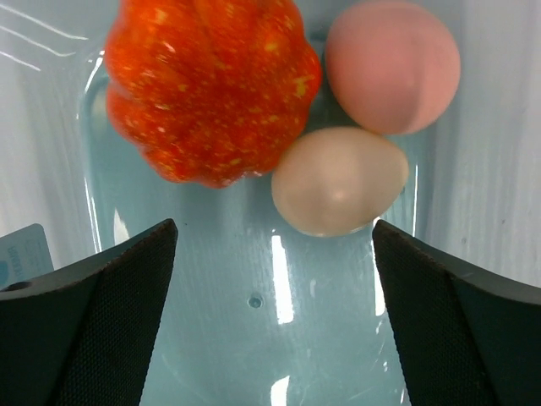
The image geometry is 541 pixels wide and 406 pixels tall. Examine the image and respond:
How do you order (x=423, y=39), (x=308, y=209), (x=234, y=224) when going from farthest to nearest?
(x=234, y=224), (x=308, y=209), (x=423, y=39)

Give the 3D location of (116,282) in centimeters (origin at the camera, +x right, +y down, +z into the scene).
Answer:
(-4.7, 2.3, 9.8)

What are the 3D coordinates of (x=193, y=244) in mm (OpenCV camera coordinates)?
(-45, 21, 183)

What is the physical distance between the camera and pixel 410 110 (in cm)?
12.0

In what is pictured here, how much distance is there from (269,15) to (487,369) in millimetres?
117

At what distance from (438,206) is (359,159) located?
62 mm

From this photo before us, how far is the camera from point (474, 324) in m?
0.074

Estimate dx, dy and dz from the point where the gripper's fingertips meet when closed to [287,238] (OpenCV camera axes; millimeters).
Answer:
(8, 1, 28)

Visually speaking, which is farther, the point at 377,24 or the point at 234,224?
the point at 234,224

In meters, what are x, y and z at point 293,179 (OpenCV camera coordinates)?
(0.008, -0.011, 0.141)

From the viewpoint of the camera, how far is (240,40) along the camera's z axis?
0.352ft

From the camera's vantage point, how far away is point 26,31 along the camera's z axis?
0.159m

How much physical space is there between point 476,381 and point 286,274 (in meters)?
0.116

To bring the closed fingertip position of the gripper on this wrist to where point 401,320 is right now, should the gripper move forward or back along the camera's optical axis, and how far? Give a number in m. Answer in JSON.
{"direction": "back", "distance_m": 0.030}

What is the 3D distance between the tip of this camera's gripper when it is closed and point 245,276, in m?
0.045

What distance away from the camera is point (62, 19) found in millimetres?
156

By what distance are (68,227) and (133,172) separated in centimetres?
5.3

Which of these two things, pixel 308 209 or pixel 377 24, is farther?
pixel 308 209

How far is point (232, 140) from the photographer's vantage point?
127 millimetres

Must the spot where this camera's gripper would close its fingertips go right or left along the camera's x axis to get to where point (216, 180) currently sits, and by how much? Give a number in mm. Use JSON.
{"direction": "left", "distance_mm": 23}

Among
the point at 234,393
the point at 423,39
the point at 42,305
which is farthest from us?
the point at 234,393

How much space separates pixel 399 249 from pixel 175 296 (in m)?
0.130

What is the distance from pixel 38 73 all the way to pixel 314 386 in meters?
0.231

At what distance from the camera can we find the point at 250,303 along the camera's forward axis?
0.190 metres

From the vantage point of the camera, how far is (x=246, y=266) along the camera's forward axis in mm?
184

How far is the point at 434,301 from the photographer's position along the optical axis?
9.3cm

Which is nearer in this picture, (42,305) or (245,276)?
(42,305)
